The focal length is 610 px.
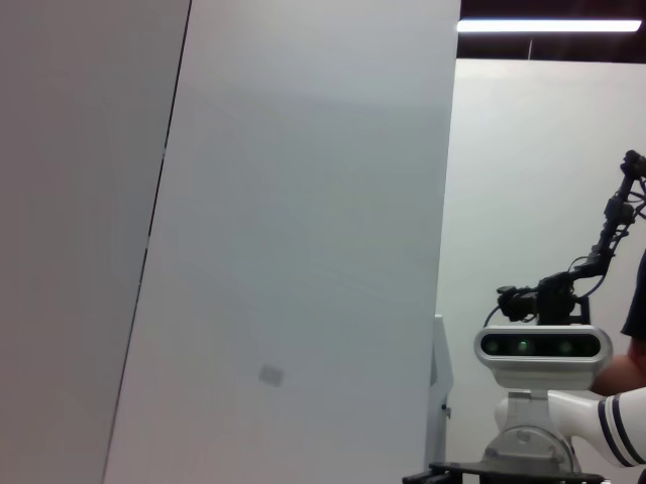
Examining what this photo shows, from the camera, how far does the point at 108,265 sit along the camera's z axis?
75.8 centimetres

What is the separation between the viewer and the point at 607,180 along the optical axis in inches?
111.17

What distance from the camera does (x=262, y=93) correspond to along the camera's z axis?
88.5 cm

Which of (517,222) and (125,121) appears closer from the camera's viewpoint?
(125,121)

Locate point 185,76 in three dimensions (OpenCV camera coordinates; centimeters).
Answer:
(-19.2, -24.9, 90.8)

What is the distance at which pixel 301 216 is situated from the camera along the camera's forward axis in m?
0.834

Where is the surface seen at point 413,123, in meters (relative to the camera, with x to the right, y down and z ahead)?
(0.133, -0.167, 0.846)

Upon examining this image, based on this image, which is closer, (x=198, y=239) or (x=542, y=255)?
(x=198, y=239)

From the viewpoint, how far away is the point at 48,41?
625 millimetres

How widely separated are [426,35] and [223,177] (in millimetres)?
350

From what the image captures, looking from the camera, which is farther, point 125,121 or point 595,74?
point 595,74

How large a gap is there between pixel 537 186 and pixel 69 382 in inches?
99.98

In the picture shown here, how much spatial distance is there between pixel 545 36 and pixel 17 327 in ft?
11.971

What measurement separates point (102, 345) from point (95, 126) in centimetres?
26.4

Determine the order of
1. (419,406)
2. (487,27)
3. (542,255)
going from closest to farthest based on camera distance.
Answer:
(419,406), (542,255), (487,27)

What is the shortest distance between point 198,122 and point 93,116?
0.661 ft

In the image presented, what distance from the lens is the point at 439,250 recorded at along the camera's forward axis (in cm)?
80.1

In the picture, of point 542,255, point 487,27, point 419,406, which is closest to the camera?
point 419,406

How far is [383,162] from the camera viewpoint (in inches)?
33.00

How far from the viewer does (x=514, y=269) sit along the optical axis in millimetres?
2745

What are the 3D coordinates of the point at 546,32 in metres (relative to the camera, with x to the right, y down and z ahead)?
(1.335, -1.235, 3.604)

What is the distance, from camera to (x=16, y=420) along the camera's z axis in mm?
613

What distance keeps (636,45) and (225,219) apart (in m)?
3.484
